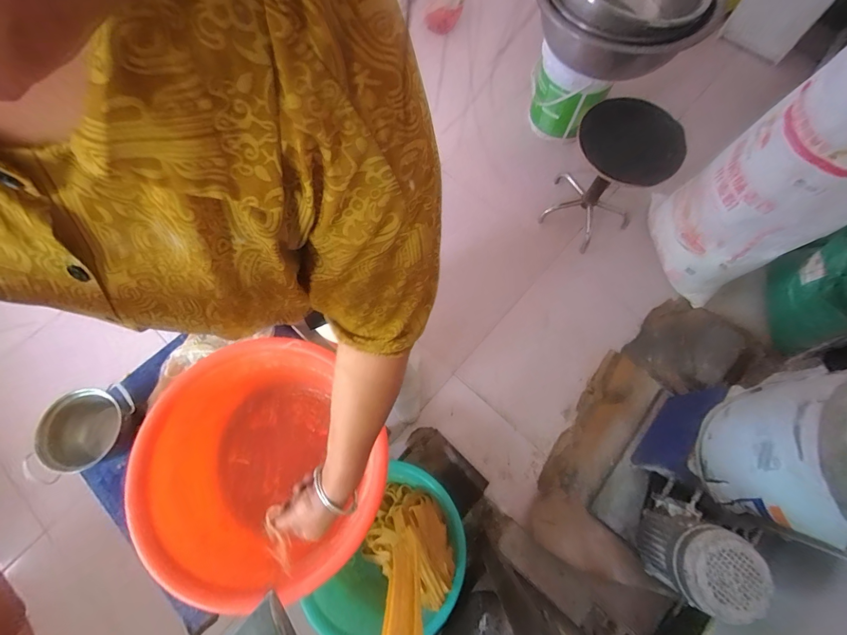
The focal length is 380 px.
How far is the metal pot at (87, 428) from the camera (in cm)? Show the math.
Edges: (22, 464), (136, 406)
Physical size ≈ 26.6 cm
Apparent size = √((136 - 22)² + (464 - 406)²) = 128 px
Distance = focal length × physical size / apparent size = 380 × 26.6 / 128 = 79.0 cm
